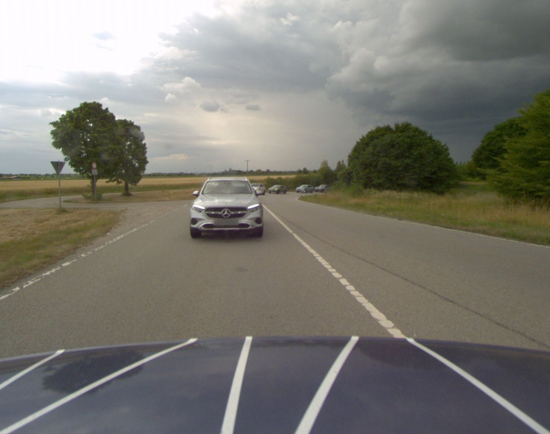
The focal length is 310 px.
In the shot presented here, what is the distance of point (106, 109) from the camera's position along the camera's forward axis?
82.0 feet

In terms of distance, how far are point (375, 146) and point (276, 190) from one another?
23991mm

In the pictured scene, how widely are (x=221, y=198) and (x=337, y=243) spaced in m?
3.33

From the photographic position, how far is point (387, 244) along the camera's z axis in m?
8.32

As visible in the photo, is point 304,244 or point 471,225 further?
point 471,225

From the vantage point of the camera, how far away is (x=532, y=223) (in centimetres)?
1032

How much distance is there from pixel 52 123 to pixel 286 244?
81.0 feet

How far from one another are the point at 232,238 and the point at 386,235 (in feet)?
14.8

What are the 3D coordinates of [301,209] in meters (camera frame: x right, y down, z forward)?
(1.43, -0.51, 18.50)

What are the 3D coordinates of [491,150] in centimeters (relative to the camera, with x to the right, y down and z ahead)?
(2979, -952, 4559)

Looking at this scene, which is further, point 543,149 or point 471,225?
point 543,149

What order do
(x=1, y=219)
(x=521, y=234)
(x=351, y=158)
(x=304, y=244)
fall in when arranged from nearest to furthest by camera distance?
1. (x=304, y=244)
2. (x=521, y=234)
3. (x=1, y=219)
4. (x=351, y=158)

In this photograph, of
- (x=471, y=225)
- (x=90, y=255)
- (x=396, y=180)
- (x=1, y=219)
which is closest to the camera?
(x=90, y=255)

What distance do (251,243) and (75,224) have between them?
8.25 meters

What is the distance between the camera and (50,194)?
34.0 meters

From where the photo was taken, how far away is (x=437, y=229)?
36.9 ft

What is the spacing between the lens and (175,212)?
15.6 m

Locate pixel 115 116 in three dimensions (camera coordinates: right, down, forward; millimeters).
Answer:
(-14294, -8917, 25978)

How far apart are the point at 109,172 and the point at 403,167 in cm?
2624

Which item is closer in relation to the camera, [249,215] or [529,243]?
[249,215]

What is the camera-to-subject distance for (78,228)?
10.6 metres

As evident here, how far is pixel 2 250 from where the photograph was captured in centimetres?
724

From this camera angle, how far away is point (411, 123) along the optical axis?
39315 millimetres
